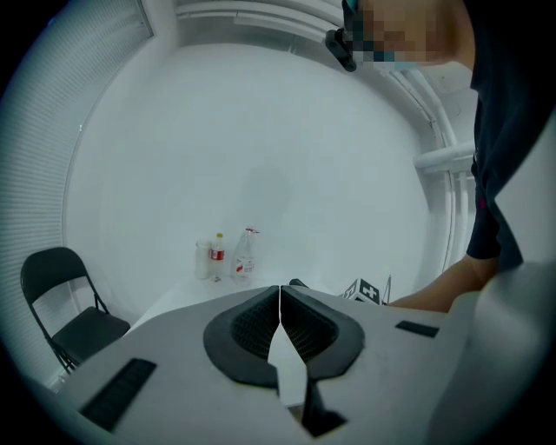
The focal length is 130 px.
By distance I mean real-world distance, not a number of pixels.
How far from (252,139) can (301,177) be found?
35.9cm

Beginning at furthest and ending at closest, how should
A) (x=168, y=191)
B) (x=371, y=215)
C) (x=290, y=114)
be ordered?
(x=371, y=215) → (x=290, y=114) → (x=168, y=191)

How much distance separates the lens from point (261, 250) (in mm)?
684

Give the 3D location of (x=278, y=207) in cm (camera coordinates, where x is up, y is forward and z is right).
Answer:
(7.7, 70.1, -0.3)

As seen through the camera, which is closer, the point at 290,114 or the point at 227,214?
the point at 227,214

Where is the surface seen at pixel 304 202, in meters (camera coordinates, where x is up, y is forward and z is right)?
(0.112, 0.737, 0.146)

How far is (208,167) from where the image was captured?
611 mm

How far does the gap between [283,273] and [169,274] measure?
2.079 feet

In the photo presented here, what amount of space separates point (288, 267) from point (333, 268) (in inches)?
12.21

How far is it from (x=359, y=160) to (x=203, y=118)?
42.79 inches

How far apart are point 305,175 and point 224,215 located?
50.3 centimetres

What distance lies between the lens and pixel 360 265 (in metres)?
0.858

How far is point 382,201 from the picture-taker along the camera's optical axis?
909 mm

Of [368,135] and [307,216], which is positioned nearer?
[307,216]

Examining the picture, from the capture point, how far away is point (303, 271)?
743 mm

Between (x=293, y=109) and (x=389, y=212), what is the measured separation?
1.116 m

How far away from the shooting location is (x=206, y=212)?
612mm

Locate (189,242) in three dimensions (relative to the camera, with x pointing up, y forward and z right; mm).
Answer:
(-105, 591, -455)

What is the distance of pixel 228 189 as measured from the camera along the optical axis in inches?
25.14

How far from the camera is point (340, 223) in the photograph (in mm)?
801

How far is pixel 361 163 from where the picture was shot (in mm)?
851

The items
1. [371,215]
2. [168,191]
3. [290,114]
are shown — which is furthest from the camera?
[371,215]
